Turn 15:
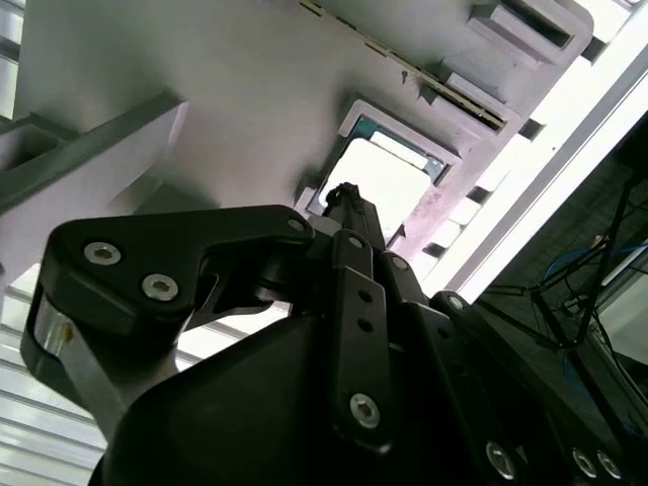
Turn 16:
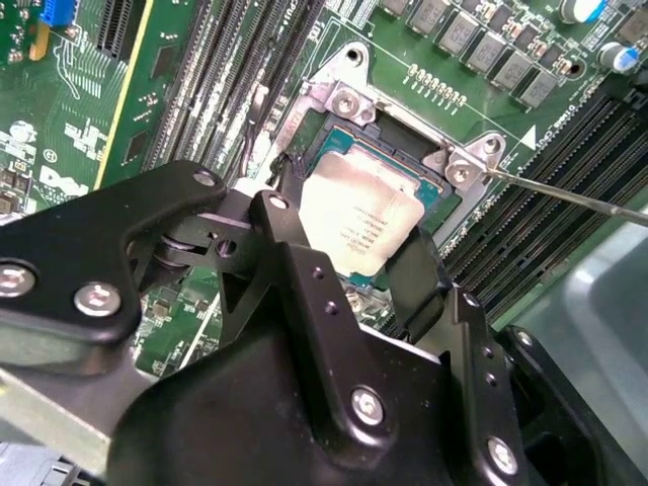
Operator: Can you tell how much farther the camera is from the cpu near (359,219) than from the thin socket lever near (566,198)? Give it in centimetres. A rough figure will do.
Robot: 4 cm.
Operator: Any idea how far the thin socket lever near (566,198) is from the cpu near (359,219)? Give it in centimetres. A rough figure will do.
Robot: 7 cm.
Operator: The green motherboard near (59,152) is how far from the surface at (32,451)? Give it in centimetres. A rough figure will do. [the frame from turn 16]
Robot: 17 cm.
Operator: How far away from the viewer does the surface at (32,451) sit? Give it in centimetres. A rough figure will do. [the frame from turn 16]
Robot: 22 cm.
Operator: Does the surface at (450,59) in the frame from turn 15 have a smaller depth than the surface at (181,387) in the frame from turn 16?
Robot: No.
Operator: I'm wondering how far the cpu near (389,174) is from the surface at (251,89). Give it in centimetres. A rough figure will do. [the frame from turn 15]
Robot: 7 cm.
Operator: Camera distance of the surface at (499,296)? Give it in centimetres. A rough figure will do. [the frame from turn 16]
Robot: 17 cm.
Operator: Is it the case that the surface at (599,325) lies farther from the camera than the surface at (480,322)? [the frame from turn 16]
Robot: Yes.
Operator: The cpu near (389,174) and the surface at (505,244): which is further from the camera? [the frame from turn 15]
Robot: The surface at (505,244).
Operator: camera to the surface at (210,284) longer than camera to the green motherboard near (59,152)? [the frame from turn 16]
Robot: Yes.
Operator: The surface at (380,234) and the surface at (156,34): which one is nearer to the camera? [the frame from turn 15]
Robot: The surface at (380,234).
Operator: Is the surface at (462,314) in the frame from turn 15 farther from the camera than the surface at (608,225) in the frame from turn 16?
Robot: No.
